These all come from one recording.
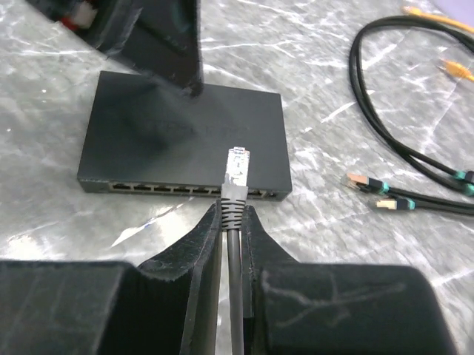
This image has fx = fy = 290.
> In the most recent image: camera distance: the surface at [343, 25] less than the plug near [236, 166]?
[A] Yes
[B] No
[B]
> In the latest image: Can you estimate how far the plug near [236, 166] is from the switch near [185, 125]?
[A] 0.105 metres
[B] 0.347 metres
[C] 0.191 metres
[A]
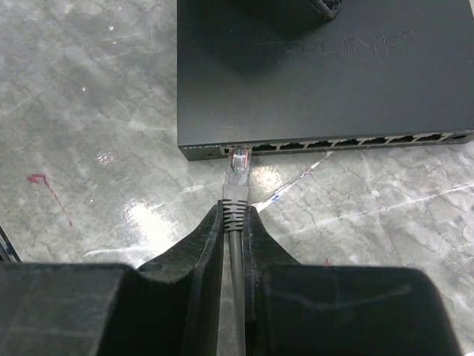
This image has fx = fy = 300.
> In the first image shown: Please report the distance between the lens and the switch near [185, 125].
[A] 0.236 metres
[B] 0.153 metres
[A]
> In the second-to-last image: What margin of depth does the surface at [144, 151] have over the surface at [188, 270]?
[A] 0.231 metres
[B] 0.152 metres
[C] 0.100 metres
[B]
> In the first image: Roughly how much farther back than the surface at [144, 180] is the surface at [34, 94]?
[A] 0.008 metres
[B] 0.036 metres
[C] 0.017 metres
[B]
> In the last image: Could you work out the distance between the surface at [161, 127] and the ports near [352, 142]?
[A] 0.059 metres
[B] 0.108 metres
[B]
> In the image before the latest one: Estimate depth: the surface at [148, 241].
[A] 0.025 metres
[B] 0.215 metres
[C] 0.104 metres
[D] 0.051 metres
[B]
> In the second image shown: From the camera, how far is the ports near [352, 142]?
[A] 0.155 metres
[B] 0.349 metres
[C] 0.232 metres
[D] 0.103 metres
[A]
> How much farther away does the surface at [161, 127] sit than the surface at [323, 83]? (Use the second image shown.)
0.026 metres.
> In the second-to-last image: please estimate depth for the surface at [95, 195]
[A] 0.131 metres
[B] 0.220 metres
[B]
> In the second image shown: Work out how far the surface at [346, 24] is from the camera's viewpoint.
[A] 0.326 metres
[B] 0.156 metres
[B]
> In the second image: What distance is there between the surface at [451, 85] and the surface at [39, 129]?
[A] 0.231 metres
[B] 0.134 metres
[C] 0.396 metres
[A]
